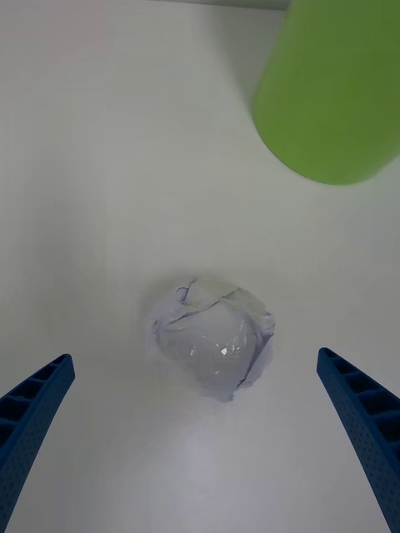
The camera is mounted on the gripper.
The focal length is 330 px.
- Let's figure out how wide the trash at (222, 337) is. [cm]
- 7.2 centimeters.
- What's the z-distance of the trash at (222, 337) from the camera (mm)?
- 180 millimeters.
